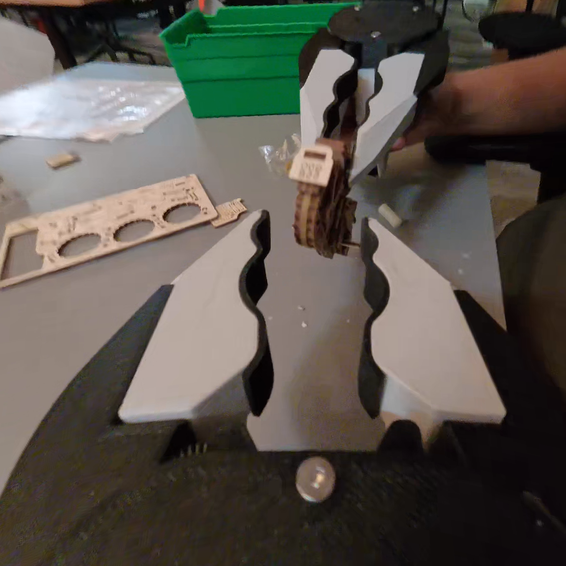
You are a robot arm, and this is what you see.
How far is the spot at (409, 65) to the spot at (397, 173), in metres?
Looks like 0.163 metres.

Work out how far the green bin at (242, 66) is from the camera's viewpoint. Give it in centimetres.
It's about 40.6 centimetres away.

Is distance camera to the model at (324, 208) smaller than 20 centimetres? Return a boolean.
true

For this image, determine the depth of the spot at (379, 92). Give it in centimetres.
17.2 centimetres from the camera.

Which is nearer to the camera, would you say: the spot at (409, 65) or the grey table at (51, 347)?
The spot at (409, 65) is closest.

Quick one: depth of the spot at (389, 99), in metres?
It's about 0.168 metres away.

